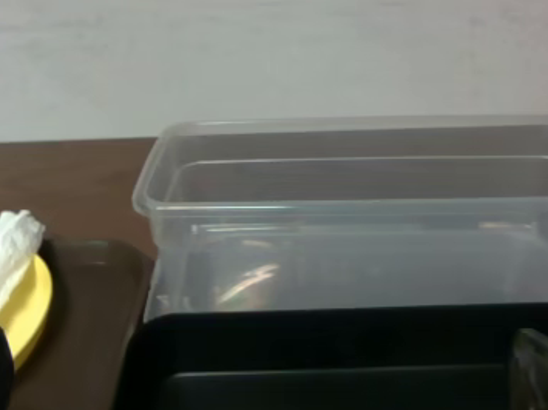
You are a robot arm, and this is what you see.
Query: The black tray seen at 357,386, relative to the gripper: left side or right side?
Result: right
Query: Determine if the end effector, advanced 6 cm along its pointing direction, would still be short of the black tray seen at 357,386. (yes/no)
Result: yes
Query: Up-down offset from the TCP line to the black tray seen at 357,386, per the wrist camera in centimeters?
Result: 16 down
